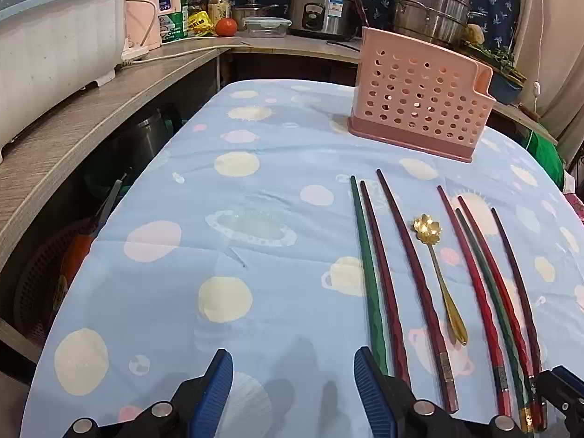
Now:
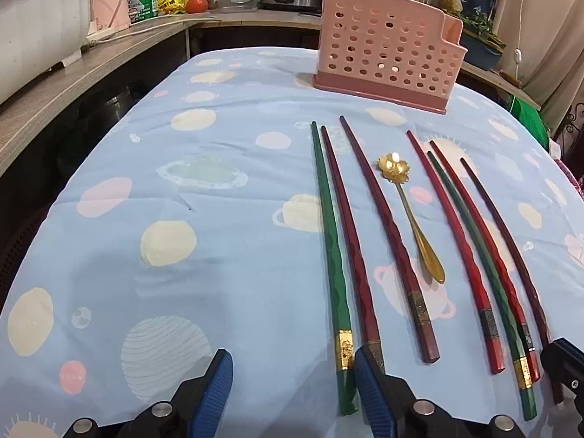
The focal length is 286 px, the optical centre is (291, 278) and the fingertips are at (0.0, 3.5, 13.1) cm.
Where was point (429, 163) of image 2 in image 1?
[458, 222]
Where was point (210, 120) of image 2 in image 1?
[254, 166]
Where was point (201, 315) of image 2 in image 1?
[259, 371]
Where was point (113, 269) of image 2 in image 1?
[170, 320]
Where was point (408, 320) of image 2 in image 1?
[435, 378]
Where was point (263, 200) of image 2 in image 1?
[312, 261]
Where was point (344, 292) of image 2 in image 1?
[384, 354]
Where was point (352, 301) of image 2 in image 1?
[390, 363]
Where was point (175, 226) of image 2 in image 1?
[231, 283]
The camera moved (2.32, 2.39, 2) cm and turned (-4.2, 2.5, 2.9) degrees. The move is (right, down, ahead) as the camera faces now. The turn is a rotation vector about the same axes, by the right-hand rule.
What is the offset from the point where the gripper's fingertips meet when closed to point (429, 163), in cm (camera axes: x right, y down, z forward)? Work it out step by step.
Same point in image 1: (458, 222)
Lens distortion: too large to triangulate
Depth by eye ≈ 21.8 cm
Right of the camera ≈ 12.2 cm
Down from the camera ≈ -10.2 cm
From the fingertips = (right, down, depth) - fingertips = (12.2, -10.2, 21.8) - (0.0, 3.5, 13.1) = (12.2, -13.7, 8.7) cm
Between the fingers? no
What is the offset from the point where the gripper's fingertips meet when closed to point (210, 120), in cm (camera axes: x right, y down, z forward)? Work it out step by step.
Same point in image 1: (254, 166)
Lens distortion: too large to triangulate
Depth by eye ≈ 23.6 cm
Right of the camera ≈ -7.8 cm
Down from the camera ≈ -15.1 cm
From the fingertips = (right, down, depth) - fingertips = (-7.8, -15.1, 23.6) - (0.0, 3.5, 13.1) = (-7.8, -18.6, 10.5) cm
Between the fingers? no
